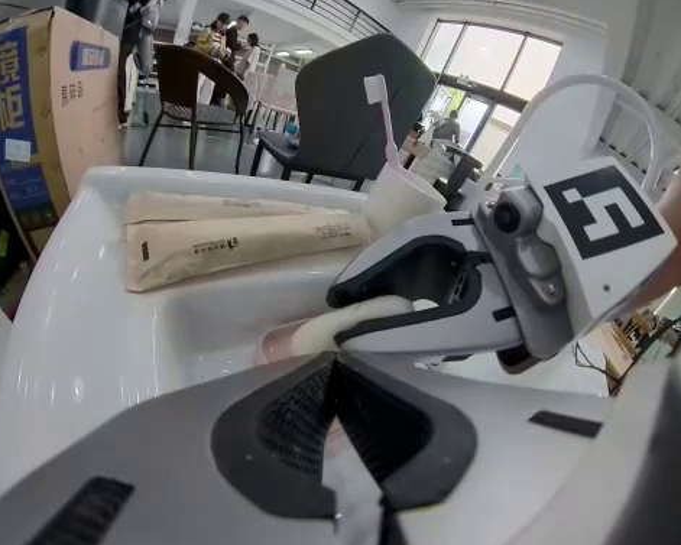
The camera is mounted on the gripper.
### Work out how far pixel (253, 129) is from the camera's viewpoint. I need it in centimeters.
223.7

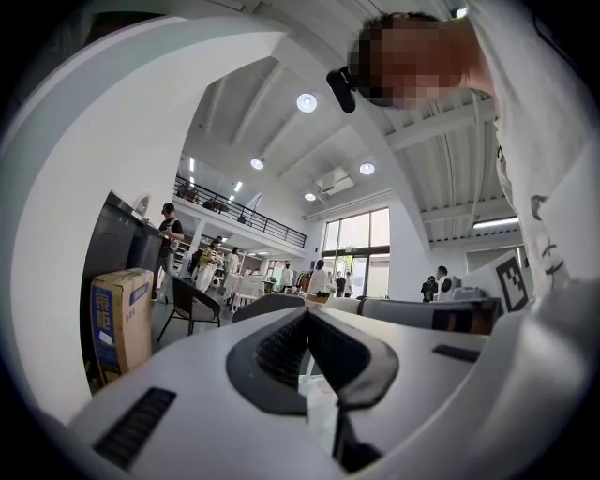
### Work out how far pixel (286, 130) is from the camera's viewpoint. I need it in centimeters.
383.0

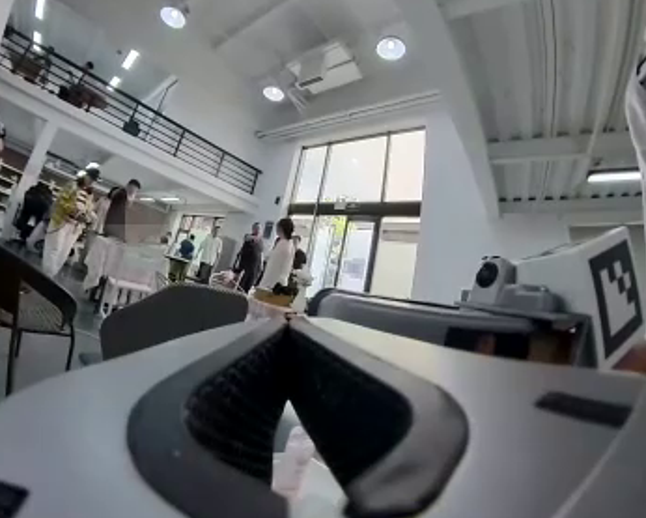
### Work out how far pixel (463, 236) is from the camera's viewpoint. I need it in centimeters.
435.0

